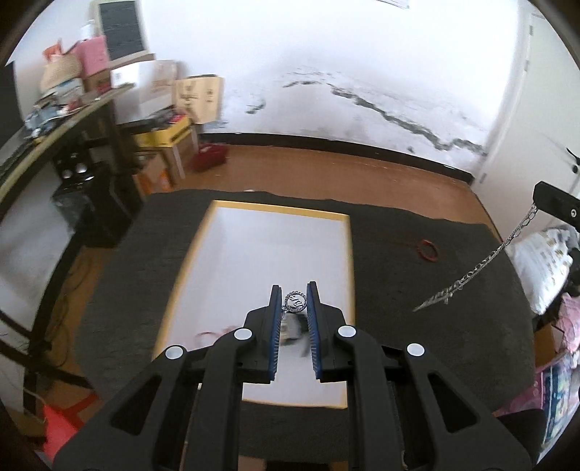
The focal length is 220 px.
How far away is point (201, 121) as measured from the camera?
50.36 inches

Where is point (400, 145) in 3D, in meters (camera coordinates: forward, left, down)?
(1.479, -0.852, -0.695)

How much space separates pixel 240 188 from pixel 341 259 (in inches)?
40.67

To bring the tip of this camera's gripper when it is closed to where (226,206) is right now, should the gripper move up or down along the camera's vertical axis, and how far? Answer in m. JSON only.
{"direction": "up", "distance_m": 0.086}

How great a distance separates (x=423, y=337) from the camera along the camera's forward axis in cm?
33.8

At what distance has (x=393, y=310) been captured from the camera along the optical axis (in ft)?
1.24

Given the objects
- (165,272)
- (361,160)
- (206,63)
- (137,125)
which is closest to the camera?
(165,272)

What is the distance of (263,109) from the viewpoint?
138.5cm

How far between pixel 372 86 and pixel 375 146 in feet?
1.58

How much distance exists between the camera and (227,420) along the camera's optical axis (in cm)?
4.0

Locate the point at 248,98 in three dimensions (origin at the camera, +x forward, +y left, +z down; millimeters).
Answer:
(1321, 291, -951)

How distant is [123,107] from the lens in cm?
78.7

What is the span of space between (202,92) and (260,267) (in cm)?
132.4

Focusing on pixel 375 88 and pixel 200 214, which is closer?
pixel 200 214

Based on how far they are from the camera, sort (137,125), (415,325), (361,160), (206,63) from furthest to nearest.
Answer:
1. (361,160)
2. (206,63)
3. (137,125)
4. (415,325)

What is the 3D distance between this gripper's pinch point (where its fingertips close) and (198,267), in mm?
259

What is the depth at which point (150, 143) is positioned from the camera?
103.7cm

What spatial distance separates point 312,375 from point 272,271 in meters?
0.20

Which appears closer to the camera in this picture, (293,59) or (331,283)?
(331,283)

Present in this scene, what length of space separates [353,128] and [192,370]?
1.68 m

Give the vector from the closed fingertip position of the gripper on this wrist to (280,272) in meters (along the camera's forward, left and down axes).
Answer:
(0.286, 0.018, 0.037)

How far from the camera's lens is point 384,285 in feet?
1.35

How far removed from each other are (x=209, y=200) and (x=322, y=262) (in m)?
0.32

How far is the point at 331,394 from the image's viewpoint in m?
0.28

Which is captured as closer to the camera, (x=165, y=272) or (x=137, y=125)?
(x=165, y=272)

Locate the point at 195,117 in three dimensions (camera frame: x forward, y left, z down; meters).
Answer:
(1.245, 0.634, -0.784)

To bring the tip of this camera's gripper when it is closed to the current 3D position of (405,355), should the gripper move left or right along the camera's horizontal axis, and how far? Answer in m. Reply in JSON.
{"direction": "right", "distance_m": 0.041}
